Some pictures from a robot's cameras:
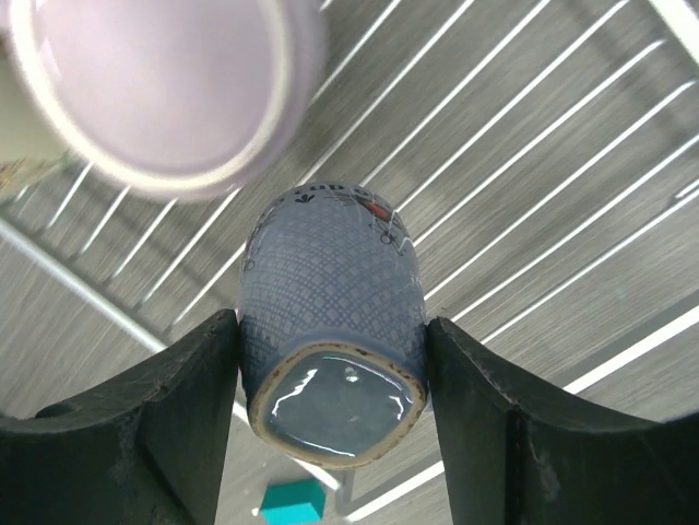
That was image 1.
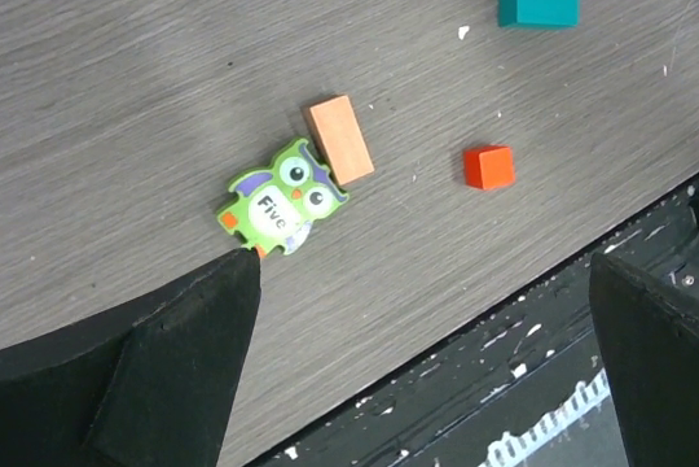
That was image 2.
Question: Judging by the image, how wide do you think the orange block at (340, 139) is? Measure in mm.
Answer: 28

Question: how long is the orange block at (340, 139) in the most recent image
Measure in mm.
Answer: 51

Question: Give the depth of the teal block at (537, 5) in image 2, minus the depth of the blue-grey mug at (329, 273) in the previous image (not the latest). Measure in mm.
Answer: 238

